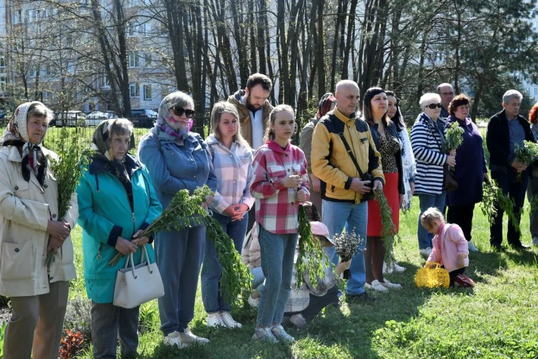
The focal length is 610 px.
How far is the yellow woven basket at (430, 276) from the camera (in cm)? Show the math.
Edges: (414, 277), (449, 277)
Actual size ≈ 38.0 cm
Apparent size = 449 − 414 = 35 px
Depth = focal length × actual size / apparent size = 610 × 38.0 / 35 = 662.3 cm
